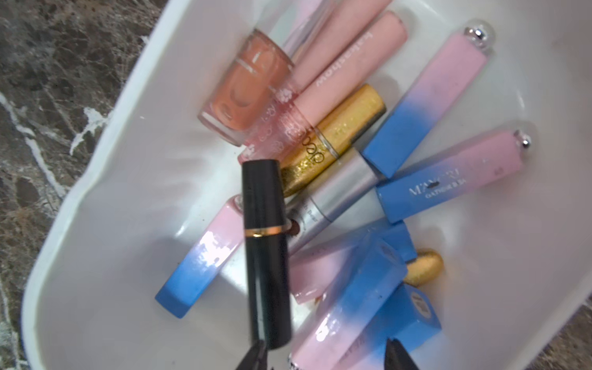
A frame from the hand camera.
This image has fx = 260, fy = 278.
How much is the distance from the storage box seen at <562, 66> to the black lipstick seen at <268, 263> in cm? Digits only. 15.3
Estimate depth: the storage box seen at <562, 66>. [cm] Digits only. 10.3
What's the range from the camera to the black lipstick seen at <268, 263> in cm? Digits only. 12.0
Point <17, 306>: more than 8.3 cm from the lens or not? yes
Tell me the distance from the viewpoint to point <487, 236>. [cm] Digits only. 12.7
distance from camera to point <396, 130> in cm? Digits only. 12.4
I wonder if point <179, 299> is further away from the camera than point <109, 364>. yes
What's the 3D distance point <396, 130> to point <109, 364> in cm? Digits only. 16.8
